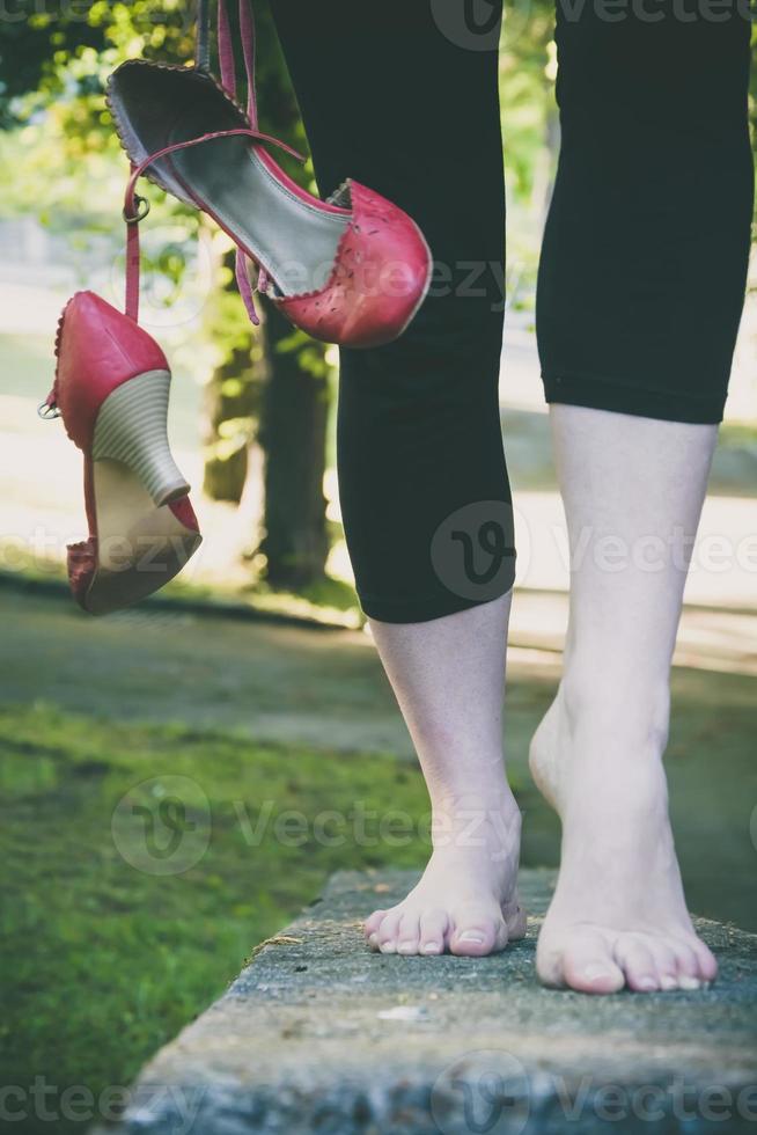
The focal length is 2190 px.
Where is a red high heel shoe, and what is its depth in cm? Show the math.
Pixel: (120, 456)
Edge pixels: (97, 297), (139, 598)
Size in pixels = √((139 − 97)² + (598 − 297)²) = 304 px
Real size ≈ 18.5 cm
Distance from the camera = focal length × real size ÷ size in pixels = 2190 × 18.5 ÷ 304 = 133.3 cm
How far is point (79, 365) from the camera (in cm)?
133.7
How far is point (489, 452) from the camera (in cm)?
145.7
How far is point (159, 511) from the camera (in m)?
1.315
